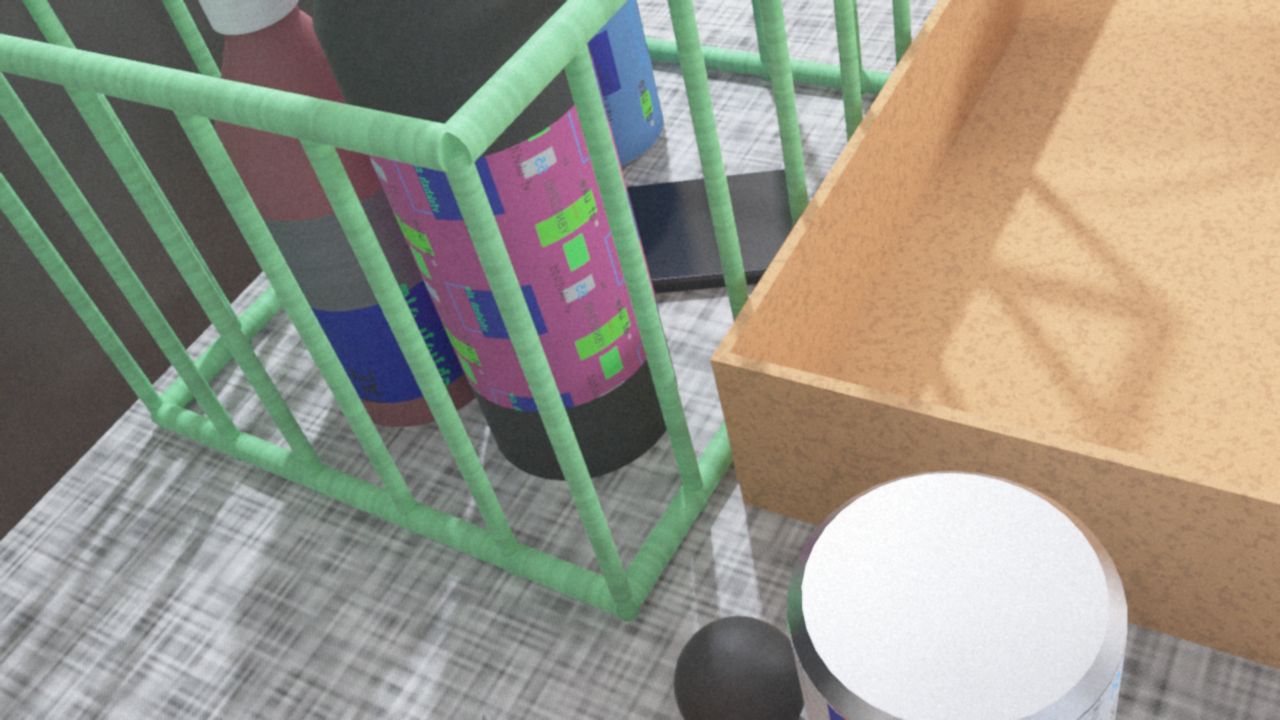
**Question:** Let me know the depth of the spot at pixel (1170,61).
a) 6.0 centimetres
b) 26.6 centimetres
c) 12.6 centimetres
d) 56.1 centimetres
**Answer:** d

**Question:** Let me know the depth of the ball at pixel (738,673).
a) 35.2 centimetres
b) 161.0 centimetres
c) 16.4 centimetres
d) 75.2 centimetres
**Answer:** a

**Question:** Let me know the depth of the spot at pixel (890,82).
a) 47.0 centimetres
b) 84.2 centimetres
**Answer:** a

**Question:** Let me know the depth of the spot at pixel (1233,112).
a) 52.8 centimetres
b) 12.4 centimetres
c) 109.0 centimetres
d) 25.6 centimetres
**Answer:** a

**Question:** Let me know the depth of the spot at pixel (452,353).
a) 73.9 centimetres
b) 48.5 centimetres
**Answer:** b

**Question:** Let me know the depth of the spot at pixel (1094,353).
a) 63.7 centimetres
b) 45.2 centimetres
**Answer:** b

